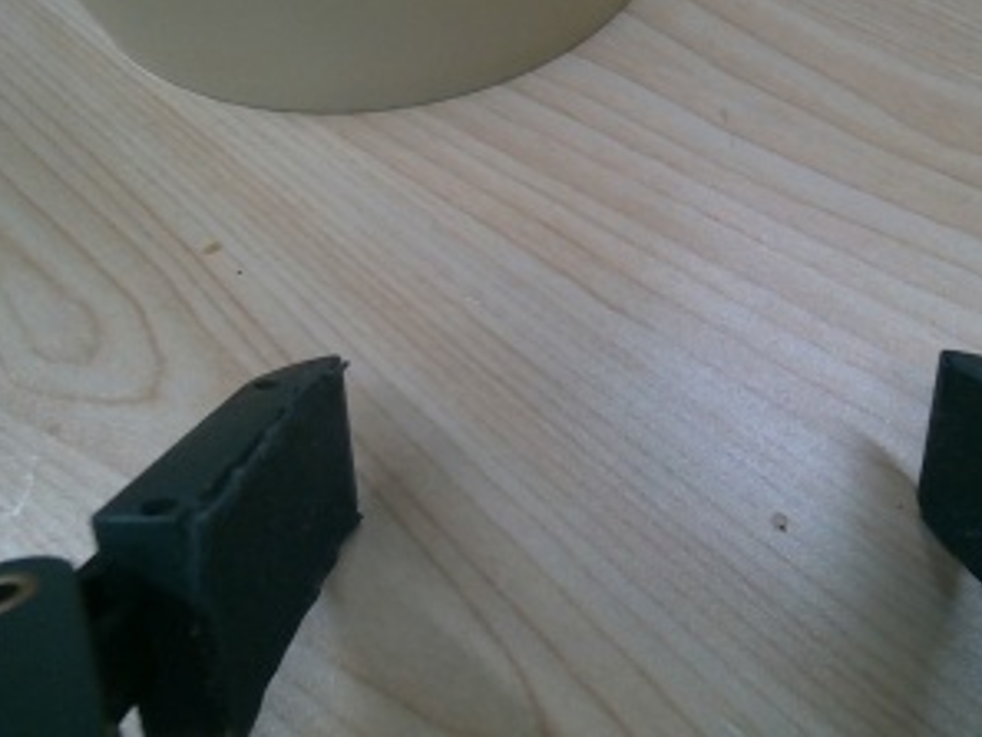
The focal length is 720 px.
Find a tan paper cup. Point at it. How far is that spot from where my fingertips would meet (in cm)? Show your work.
Where the fingertips would meet: at (634, 381), depth ≈ 11.2 cm
Tan paper cup: at (309, 28), depth ≈ 12.1 cm
Forward = object depth - fingertip depth = 12.1 - 11.2 = 0.9 cm
Right of the fingertips ≈ -5.4 cm
Down from the fingertips ≈ -5.9 cm
Straight-line distance = √(forward² + right² + down²) = √(0.9² + (-5.4)² + (-5.9)²) = 8.0 cm
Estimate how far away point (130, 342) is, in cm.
11.4
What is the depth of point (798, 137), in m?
0.14
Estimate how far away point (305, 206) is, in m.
0.13
